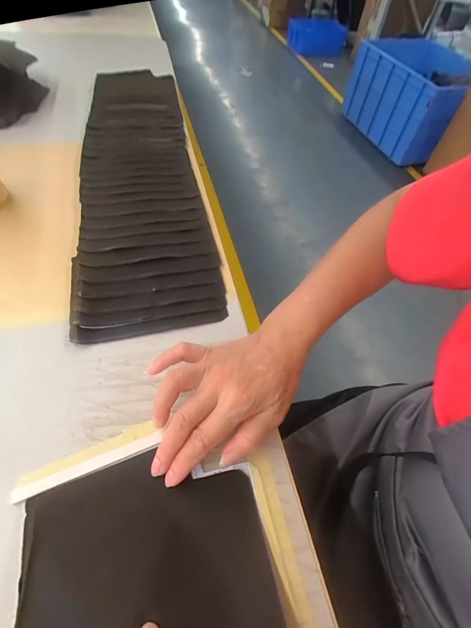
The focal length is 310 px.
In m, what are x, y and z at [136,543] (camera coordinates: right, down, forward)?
(-0.074, 0.170, 0.230)

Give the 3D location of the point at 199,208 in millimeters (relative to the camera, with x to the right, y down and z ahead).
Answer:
(-53, -154, 457)

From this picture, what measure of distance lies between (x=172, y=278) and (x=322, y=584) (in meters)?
0.321

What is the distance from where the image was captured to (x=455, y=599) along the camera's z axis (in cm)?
25.2

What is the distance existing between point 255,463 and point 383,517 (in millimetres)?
170

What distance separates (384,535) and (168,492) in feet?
0.765

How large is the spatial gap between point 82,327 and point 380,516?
0.380 metres

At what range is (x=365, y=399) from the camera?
429mm

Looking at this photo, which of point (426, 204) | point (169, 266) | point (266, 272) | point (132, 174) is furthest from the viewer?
point (266, 272)

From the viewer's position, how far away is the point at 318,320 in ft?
0.994

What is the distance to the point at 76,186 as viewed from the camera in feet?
1.511

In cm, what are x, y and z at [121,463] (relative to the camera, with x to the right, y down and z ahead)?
(-9.7, 12.8, 26.6)

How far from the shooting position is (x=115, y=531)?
0.233m

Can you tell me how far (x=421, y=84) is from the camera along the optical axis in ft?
5.228

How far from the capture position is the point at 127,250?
0.400 m

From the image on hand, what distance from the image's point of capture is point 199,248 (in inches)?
16.21

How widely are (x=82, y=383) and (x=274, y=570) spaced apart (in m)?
0.231

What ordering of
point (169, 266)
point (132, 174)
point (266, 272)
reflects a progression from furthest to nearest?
point (266, 272) > point (132, 174) > point (169, 266)

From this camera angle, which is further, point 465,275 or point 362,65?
point 362,65

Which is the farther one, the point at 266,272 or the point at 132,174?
the point at 266,272

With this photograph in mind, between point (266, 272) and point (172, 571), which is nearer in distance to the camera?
point (172, 571)

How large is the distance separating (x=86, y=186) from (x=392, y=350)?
44.77 inches

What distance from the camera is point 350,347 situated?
120.2 cm
